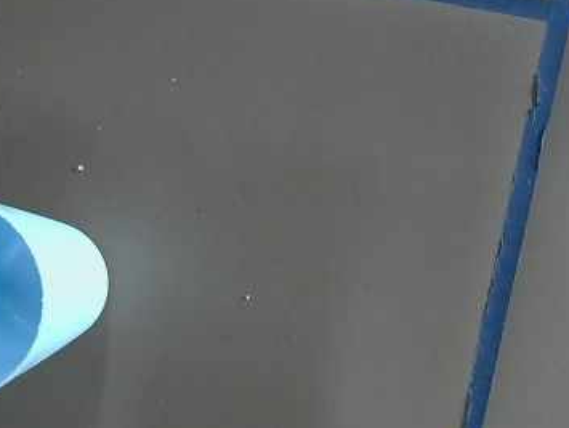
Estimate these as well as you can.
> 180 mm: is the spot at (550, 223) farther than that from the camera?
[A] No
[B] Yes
[B] Yes
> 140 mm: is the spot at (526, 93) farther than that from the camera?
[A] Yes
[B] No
[A] Yes
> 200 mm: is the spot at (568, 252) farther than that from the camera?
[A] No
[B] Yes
[B] Yes
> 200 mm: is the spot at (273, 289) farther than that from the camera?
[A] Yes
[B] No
[A] Yes
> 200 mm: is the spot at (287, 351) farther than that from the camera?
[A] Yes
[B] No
[A] Yes
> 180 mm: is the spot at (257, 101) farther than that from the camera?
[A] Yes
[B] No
[A] Yes
